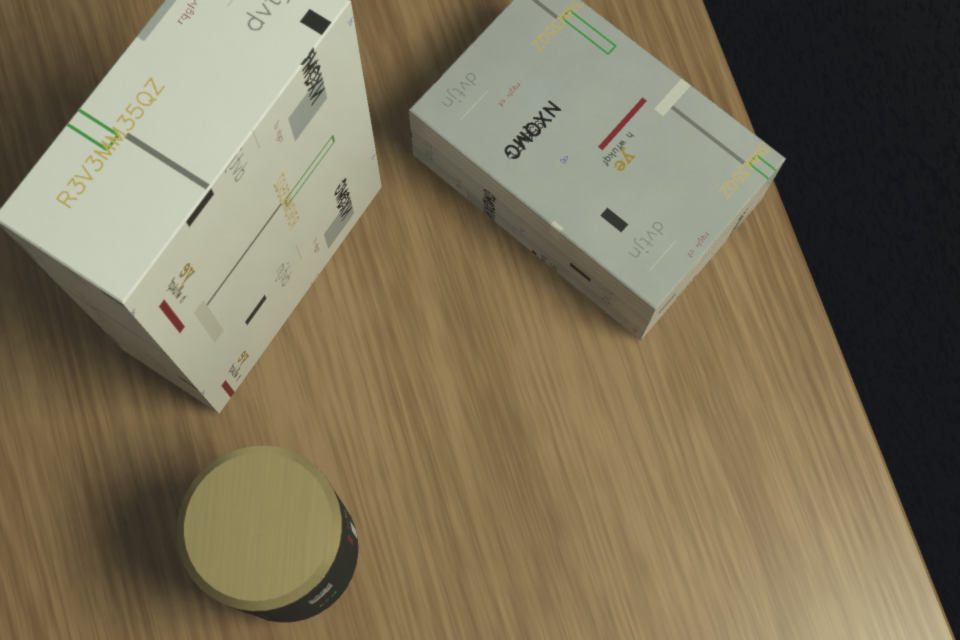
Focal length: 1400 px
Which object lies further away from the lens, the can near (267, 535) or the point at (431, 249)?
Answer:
the point at (431, 249)
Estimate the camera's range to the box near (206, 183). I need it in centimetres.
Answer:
approx. 55.1 cm
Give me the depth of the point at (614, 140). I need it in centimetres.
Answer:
approx. 72.3 cm
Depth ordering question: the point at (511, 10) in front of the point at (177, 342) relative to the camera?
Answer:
nope
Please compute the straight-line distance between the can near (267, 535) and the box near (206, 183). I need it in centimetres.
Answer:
approx. 16.7 cm
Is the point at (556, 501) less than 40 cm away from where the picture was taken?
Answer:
nope
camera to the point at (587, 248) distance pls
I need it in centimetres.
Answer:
approx. 70.7 cm
